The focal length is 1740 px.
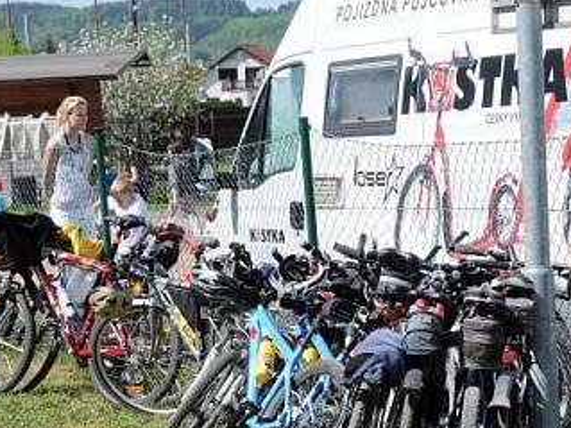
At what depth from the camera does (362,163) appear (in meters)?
11.3

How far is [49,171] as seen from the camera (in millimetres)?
13144

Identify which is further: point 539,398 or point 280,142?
point 280,142

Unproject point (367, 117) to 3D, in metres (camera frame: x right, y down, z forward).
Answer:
(0.53, -0.62, 11.30)

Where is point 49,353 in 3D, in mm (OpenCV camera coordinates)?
(-1597, 944, 11736)

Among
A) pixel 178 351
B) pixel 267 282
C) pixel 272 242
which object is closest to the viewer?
pixel 267 282

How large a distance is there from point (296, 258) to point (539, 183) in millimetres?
2056

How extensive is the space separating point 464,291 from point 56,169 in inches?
246

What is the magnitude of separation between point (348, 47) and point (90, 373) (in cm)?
279

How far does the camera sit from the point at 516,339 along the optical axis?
705 cm

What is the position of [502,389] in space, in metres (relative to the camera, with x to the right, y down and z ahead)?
(0.85, 0.69, 6.80)

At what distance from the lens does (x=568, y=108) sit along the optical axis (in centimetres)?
945

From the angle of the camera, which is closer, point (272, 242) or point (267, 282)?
point (267, 282)

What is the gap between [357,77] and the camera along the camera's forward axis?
37.7 ft

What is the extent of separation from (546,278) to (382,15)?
4.41m

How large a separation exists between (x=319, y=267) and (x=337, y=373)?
1200 mm

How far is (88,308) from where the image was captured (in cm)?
1125

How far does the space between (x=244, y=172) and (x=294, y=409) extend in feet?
16.8

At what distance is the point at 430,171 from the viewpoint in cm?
1053

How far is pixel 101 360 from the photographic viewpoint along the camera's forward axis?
36.1 feet

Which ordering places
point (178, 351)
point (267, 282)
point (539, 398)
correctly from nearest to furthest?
point (539, 398), point (267, 282), point (178, 351)

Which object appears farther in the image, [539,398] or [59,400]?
[59,400]

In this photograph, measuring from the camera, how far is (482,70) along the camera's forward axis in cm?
1013
